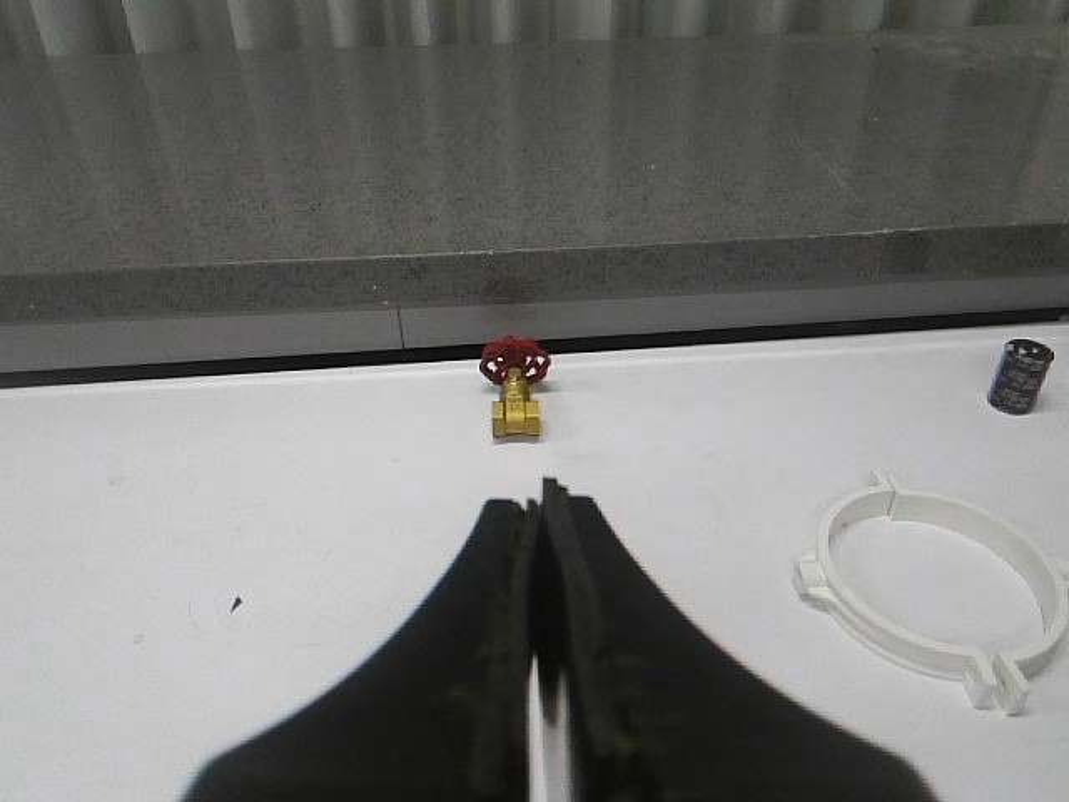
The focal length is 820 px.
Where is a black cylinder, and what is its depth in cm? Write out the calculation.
Pixel: (1026, 358)
Edges: (1008, 413), (1033, 340)
Span in the image = √((1033 - 1008)² + (413 - 340)²) = 77 px
Physical span ≈ 5.3 cm
Depth = focal length × physical span / span in the image = 820 × 5.3 / 77 = 56.4 cm
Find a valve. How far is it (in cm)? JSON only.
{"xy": [513, 363], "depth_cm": 59.6}
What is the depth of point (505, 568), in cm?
9.9
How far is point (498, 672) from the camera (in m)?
0.075
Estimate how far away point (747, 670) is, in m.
0.076
